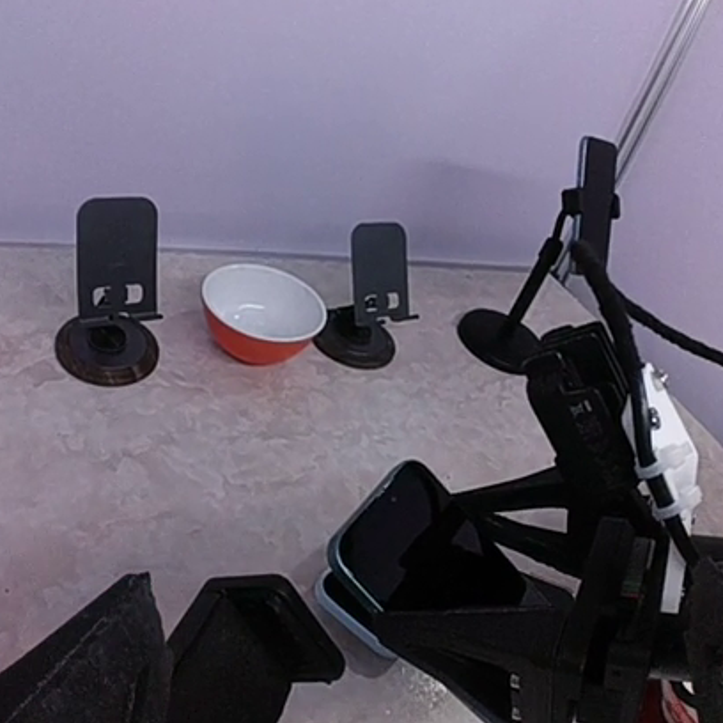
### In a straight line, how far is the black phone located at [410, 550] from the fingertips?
About 153 mm from the black phone located at [410, 550].

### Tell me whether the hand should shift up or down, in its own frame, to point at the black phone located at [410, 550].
For pointing at the black phone located at [410, 550], the required vertical shift in the gripper frame is down.

